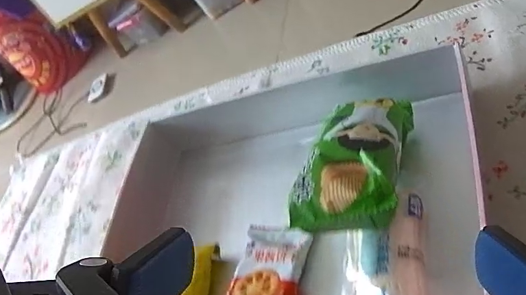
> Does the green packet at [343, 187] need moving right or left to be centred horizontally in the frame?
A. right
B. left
B.
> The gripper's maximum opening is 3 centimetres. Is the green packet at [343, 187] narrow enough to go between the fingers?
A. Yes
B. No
B.
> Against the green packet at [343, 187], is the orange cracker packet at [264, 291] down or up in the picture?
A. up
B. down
B.
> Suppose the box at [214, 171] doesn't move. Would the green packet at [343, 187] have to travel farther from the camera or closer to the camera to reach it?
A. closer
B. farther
B.
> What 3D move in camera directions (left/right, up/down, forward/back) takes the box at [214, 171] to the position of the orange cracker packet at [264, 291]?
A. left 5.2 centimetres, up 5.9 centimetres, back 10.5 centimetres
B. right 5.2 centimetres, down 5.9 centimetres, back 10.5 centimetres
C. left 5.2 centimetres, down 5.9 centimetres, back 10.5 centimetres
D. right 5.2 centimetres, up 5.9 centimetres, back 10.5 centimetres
B.
